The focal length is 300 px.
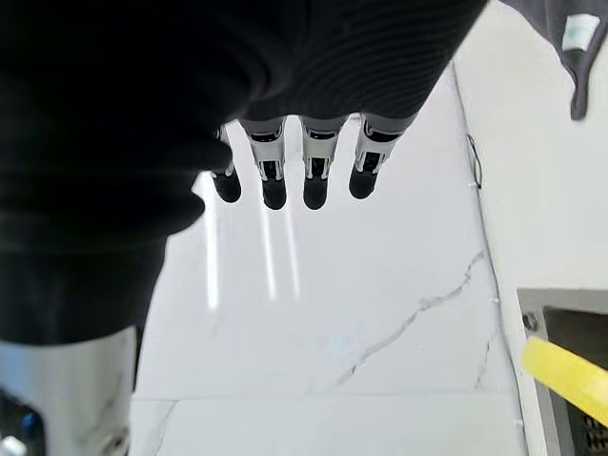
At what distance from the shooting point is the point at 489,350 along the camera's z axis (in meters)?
0.557

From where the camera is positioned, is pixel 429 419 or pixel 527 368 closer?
pixel 527 368

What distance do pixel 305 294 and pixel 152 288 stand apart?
597 mm

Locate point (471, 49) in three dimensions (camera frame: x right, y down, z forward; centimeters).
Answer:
(32.0, -34.2, 61.0)

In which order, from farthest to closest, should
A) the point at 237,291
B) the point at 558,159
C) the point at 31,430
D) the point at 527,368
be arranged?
the point at 237,291 → the point at 558,159 → the point at 527,368 → the point at 31,430

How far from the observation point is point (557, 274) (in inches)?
14.60

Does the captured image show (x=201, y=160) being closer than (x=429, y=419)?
Yes

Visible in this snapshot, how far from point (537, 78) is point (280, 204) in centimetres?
37.7

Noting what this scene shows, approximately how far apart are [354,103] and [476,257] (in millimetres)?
583

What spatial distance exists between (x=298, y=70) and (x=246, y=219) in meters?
0.654

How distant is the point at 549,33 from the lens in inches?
12.90

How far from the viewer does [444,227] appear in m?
0.601

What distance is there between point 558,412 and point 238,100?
21.23 inches

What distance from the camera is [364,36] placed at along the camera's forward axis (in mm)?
68

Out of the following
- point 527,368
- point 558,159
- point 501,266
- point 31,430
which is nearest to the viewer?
point 31,430

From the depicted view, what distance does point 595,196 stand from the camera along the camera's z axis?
0.292 meters

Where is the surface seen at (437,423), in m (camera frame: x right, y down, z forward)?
(0.253, 0.371, 0.564)

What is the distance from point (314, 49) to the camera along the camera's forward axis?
0.223 feet

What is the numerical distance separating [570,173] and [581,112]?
65 millimetres

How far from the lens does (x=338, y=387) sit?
612 millimetres

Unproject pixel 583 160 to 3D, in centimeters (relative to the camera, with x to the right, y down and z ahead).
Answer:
(27.1, -6.5, 30.5)

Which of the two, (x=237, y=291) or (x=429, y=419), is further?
(x=237, y=291)

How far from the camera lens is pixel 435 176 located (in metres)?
0.615
